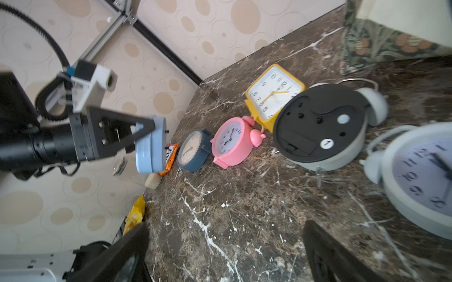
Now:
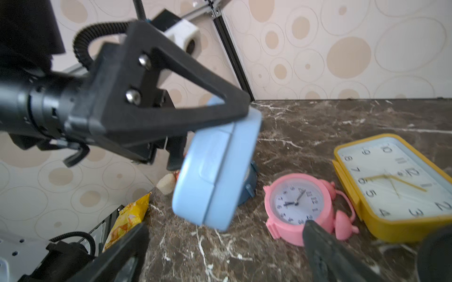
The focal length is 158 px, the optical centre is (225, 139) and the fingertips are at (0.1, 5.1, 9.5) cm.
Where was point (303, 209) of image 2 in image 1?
[234, 140]
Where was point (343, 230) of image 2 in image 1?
[256, 140]
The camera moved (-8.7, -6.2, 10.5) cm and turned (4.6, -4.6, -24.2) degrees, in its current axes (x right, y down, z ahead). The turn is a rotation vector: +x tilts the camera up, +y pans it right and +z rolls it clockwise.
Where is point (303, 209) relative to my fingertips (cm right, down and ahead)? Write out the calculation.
Same point in image 1: (234, 140)
Lens distortion: small
With the camera's turn undone = (234, 140) rotated by (-4.6, 4.6, 24.2) degrees = (243, 159)
Shift in x = 243 - 303 = -60 px
Pixels from centre = 243 - 225 = 18 px
Depth = (focal length · move right - pixels from centre · move ahead) / shift = (158 · (-8.7) - 18 · 10.5) / (-60) = (-1374.6 - 189) / (-60) = -1563.6 / (-60) = 26.1 cm
Right of the camera ≈ 12.9 cm
Down from the camera ≈ 10.7 cm
Offset = (right, down, depth) - fingertips = (12.9, 10.7, 26.1) - (0.1, 5.1, 9.5) = (12.8, 5.6, 16.6) cm
Between the fingers? no
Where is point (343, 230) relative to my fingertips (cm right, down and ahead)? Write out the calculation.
Same point in image 1: (256, 140)
Lens distortion: small
With the camera's turn undone = (256, 140) rotated by (-4.6, 4.6, 24.2) degrees = (263, 168)
Shift in x = 263 - 343 = -80 px
Pixels from centre = 263 - 225 = 38 px
Depth = (focal length · move right - pixels from centre · move ahead) / shift = (158 · (-8.7) - 38 · 10.5) / (-80) = (-1374.6 - 399) / (-80) = -1773.6 / (-80) = 22.2 cm
Right of the camera ≈ 16.6 cm
Down from the camera ≈ 12.0 cm
Offset = (right, down, depth) - fingertips = (16.6, 12.0, 22.2) - (0.1, 5.1, 9.5) = (16.5, 6.9, 12.7) cm
Between the fingers? no
